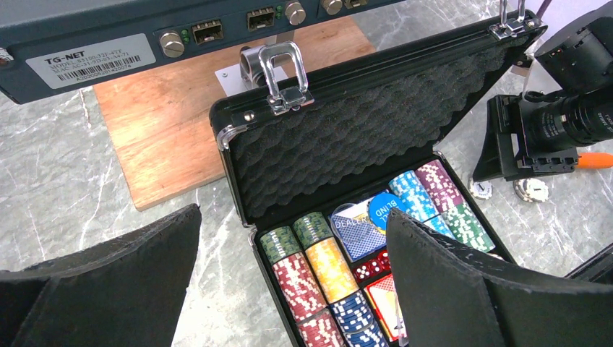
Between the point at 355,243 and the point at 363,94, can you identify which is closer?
the point at 363,94

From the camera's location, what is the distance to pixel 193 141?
17.20 inches

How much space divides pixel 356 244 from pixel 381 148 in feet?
0.40

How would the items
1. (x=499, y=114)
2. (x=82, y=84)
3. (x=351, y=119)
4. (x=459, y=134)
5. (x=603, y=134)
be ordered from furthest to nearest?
(x=459, y=134)
(x=499, y=114)
(x=603, y=134)
(x=351, y=119)
(x=82, y=84)

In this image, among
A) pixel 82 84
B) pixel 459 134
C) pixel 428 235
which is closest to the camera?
pixel 428 235

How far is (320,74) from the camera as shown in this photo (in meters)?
0.21

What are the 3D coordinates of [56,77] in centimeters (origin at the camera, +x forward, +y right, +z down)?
(14.7, -11.9, -4.7)

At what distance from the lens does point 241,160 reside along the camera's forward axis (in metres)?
0.25

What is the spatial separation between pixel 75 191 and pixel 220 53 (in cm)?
29.1

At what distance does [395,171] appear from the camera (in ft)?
1.41

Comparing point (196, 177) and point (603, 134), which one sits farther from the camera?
point (196, 177)

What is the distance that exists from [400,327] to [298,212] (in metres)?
0.18

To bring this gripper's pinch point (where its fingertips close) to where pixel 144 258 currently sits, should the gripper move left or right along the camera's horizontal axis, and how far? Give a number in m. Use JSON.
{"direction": "left", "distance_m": 0.043}

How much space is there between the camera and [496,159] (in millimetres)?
422

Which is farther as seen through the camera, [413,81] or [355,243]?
[355,243]

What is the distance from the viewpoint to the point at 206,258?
390 millimetres

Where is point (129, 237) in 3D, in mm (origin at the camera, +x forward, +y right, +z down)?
(99, -57, 20)

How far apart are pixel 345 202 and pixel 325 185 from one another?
3.7 centimetres

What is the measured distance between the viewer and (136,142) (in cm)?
42.8

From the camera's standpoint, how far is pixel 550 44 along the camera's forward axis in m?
0.29

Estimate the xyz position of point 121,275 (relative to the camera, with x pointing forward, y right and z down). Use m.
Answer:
(0.083, -0.049, 0.027)

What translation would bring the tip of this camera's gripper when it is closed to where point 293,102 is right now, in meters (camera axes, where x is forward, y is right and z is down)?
(0.046, -0.001, -0.063)

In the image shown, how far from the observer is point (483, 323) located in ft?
0.23

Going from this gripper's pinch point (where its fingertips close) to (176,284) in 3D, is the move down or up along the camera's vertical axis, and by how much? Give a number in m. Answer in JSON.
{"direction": "down", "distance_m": 0.025}

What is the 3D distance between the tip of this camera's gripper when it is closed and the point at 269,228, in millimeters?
237

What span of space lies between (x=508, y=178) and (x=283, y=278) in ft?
1.01

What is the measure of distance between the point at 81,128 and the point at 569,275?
72.5cm
